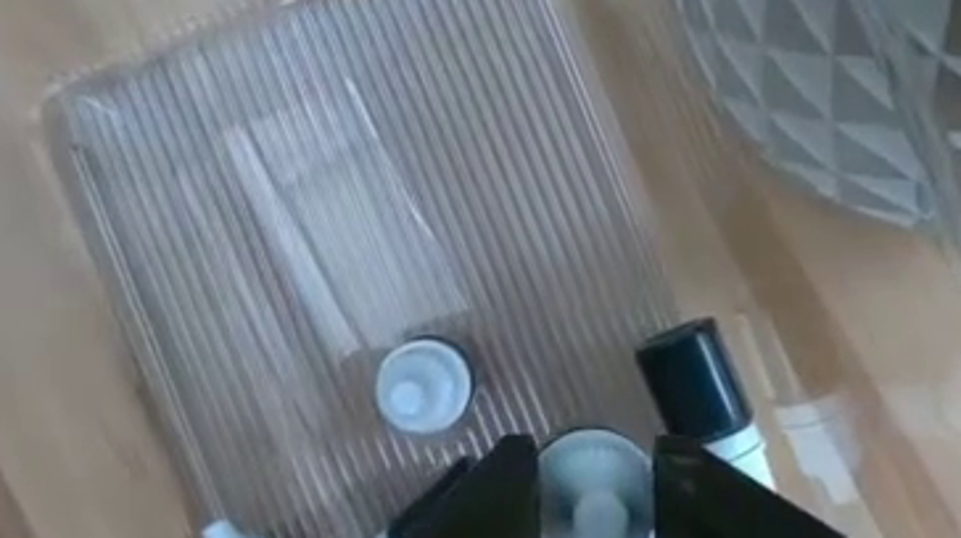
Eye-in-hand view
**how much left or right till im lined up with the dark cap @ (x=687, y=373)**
Right 1.0 inches

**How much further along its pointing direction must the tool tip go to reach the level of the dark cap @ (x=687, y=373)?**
2.7 inches

